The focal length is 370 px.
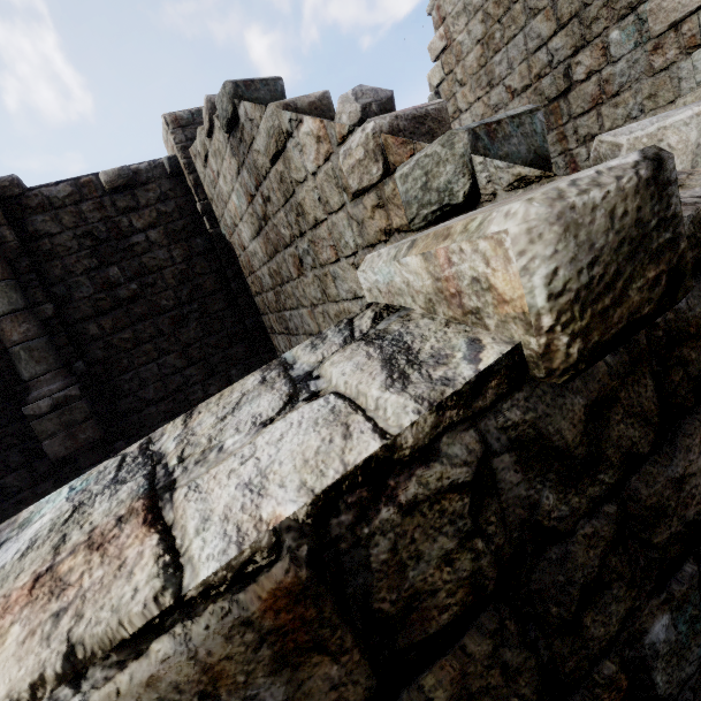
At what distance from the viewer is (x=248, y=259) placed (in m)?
7.91

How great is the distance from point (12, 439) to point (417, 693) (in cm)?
1022

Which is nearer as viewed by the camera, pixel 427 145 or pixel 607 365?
pixel 607 365

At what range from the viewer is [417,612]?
817mm

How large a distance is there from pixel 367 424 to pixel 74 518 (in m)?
0.74

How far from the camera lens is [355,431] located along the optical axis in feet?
2.67

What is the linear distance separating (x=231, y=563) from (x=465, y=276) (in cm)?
83

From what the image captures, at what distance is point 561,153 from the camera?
6.44m

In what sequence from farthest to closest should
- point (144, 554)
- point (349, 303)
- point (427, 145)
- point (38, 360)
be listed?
1. point (38, 360)
2. point (349, 303)
3. point (427, 145)
4. point (144, 554)

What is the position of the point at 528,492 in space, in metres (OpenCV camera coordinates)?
(0.46, 0.36, 0.95)

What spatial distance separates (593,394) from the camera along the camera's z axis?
1036 mm

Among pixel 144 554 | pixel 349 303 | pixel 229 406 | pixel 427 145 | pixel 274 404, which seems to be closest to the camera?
pixel 144 554

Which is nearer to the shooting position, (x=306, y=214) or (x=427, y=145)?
(x=427, y=145)

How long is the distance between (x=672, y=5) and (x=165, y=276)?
9.69 metres

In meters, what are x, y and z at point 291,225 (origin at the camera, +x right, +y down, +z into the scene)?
(-0.81, -1.72, 5.08)

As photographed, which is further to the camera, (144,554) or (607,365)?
(607,365)

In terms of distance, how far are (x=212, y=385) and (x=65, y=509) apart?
9.00m

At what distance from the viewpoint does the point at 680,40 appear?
452 centimetres

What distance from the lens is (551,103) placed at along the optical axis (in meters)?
6.23

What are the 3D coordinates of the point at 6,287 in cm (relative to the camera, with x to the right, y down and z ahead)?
(-680, -125, 723)

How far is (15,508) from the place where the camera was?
25.8 feet

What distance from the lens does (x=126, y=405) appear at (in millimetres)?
8662

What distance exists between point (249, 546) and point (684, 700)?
1848 mm
